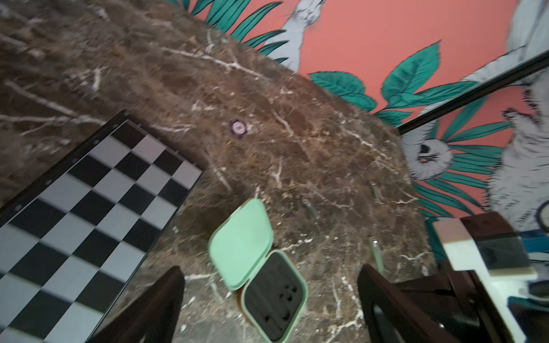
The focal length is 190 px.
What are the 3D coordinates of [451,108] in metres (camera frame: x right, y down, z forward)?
(0.702, -0.209, 0.741)

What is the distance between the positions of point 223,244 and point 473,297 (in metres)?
0.257

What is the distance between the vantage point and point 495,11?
492 mm

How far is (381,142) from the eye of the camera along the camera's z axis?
0.730m

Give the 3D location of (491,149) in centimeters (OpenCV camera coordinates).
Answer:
(73.1, -5.1, 63.2)

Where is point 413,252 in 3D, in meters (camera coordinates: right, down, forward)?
(0.451, 0.252, 0.601)

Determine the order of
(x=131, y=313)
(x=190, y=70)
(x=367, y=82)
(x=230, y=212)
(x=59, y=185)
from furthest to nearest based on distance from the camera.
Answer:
(x=367, y=82) → (x=190, y=70) → (x=230, y=212) → (x=59, y=185) → (x=131, y=313)

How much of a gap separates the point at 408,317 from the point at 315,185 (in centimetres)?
41.8

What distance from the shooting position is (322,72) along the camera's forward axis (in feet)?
2.074

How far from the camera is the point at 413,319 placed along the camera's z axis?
0.206 feet

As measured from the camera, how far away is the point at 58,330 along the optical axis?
0.188 m

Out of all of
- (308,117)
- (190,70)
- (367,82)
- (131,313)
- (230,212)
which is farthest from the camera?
(367,82)

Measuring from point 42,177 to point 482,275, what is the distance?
0.430m

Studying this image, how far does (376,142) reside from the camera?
2.329ft

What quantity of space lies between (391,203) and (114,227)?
2.328 ft

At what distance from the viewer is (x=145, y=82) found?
13.49 inches

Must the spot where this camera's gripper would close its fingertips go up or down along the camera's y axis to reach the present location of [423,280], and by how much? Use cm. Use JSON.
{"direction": "down", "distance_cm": 5.4}

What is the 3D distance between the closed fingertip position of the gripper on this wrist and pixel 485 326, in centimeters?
18.7

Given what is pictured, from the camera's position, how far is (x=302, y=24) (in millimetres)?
509

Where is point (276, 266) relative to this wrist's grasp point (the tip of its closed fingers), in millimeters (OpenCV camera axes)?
(13, 116, 248)

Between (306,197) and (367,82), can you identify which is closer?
(306,197)

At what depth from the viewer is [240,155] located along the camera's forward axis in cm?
39.3

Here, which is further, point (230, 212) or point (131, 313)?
point (230, 212)

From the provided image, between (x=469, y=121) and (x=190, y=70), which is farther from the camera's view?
(x=469, y=121)

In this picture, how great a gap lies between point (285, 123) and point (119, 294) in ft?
1.383

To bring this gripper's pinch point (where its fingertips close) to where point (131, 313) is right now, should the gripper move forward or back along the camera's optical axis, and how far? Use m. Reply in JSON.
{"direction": "back", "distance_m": 0.031}

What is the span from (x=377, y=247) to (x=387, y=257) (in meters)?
0.045
